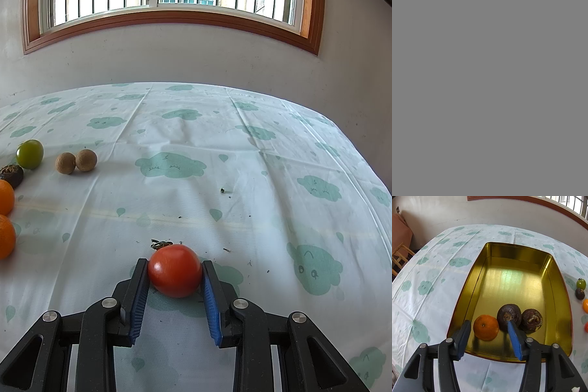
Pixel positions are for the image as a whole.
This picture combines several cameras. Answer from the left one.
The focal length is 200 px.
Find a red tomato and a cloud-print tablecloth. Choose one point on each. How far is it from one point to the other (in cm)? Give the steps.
Red tomato: at (173, 269), depth: about 9.9 cm
Cloud-print tablecloth: at (172, 129), depth: about 24.7 cm
Gap across the image: about 13.9 cm
Depth gap = 24.7 - 9.9 = 14.8 cm
Distance = sqrt(gap across the image^2 + depth gap^2) = sqrt(13.9^2 + 14.8^2) = 20.3 cm
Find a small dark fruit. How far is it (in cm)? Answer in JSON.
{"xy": [10, 175], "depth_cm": 16.2}
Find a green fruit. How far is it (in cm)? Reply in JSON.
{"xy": [29, 153], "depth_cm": 17.6}
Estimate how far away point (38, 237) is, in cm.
13.5
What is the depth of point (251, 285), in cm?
11.8
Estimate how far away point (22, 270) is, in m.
0.115
